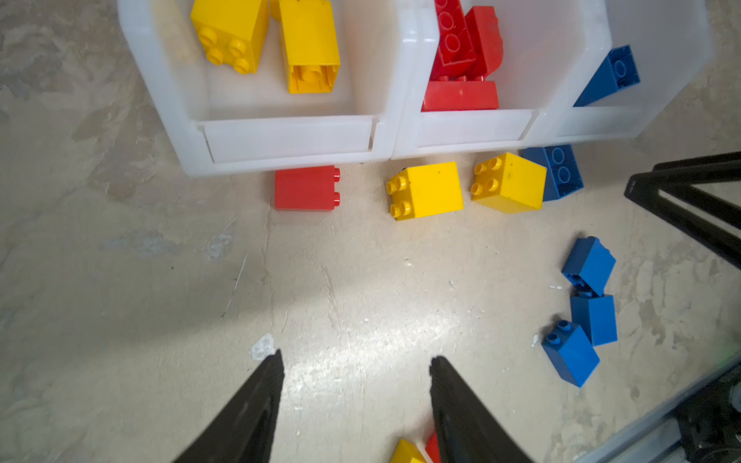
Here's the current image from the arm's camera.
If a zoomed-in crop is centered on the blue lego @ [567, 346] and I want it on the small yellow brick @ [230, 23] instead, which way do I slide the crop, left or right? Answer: left
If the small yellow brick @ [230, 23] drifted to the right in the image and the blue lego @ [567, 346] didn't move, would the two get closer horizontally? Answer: yes
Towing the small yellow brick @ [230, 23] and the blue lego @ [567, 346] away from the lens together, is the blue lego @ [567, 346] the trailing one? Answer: no
